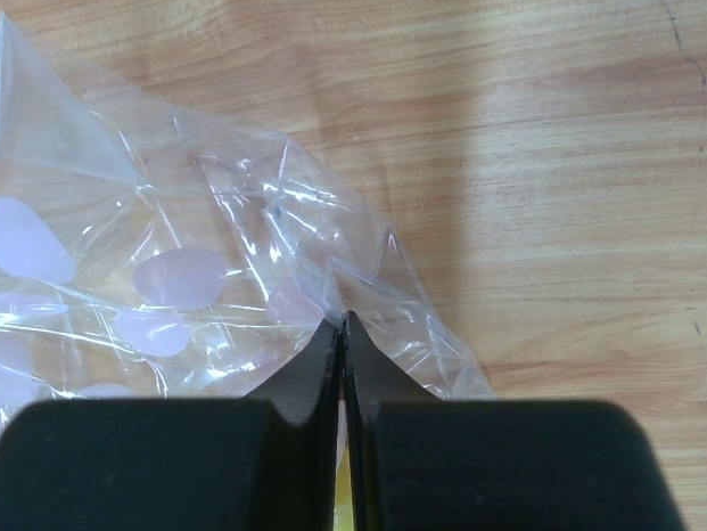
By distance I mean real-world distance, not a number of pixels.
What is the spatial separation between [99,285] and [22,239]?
0.109 ft

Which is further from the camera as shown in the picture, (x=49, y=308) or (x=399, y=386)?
(x=49, y=308)

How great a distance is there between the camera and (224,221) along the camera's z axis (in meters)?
0.15

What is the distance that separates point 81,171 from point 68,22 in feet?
0.15

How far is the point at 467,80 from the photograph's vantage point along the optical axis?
0.12 meters

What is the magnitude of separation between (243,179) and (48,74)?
68 millimetres

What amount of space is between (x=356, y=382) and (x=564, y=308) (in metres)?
0.09

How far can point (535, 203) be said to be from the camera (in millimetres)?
130

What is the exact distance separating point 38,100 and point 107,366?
0.11 meters

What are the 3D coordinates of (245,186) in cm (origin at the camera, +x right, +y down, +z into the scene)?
(-3.5, -2.6, 14.4)

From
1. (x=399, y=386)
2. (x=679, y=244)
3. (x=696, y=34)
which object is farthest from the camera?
(x=679, y=244)

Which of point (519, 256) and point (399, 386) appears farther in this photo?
point (519, 256)

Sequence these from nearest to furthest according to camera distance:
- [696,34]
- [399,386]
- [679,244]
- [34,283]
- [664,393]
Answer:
[399,386]
[696,34]
[679,244]
[664,393]
[34,283]

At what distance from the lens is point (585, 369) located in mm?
151

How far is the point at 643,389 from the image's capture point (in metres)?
0.15

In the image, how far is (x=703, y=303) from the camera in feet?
0.44

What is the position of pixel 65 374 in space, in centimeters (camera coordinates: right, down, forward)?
(-13.0, 4.9, 19.5)

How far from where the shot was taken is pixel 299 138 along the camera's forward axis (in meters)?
0.13

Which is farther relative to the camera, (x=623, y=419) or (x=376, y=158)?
(x=376, y=158)

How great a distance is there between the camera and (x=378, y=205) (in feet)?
0.45

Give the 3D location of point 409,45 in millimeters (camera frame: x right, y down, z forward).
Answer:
(15, -59, 117)

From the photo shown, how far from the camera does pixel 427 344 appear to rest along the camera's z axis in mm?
157

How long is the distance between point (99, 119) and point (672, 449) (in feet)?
0.75
